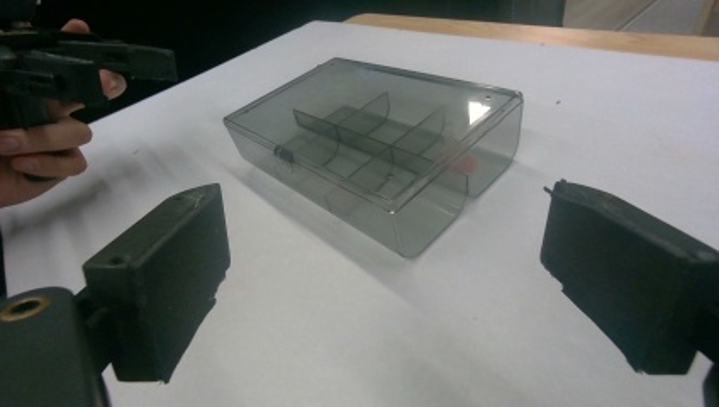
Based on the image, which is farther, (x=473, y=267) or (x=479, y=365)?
(x=473, y=267)

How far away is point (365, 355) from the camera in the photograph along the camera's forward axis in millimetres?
172

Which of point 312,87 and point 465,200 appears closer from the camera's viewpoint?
point 465,200

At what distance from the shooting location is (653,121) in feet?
0.834

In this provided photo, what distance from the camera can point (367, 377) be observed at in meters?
0.165

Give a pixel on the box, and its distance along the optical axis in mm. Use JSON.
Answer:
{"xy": [382, 144], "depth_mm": 253}

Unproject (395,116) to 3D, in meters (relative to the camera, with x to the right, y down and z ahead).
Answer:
(0.032, -0.075, 0.318)

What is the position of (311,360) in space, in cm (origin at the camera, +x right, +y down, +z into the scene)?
(-2.3, 7.5, 17.6)

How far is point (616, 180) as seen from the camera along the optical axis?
8.71 inches

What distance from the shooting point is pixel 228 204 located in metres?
0.286

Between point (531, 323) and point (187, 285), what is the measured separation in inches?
5.96

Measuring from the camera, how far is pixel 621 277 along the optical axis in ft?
0.231

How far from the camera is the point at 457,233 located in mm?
217

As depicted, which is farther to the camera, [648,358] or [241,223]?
[241,223]

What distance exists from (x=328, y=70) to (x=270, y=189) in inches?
4.98

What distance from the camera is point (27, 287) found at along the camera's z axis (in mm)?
261

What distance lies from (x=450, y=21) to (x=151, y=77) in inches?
16.91

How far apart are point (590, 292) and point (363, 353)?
0.118 meters
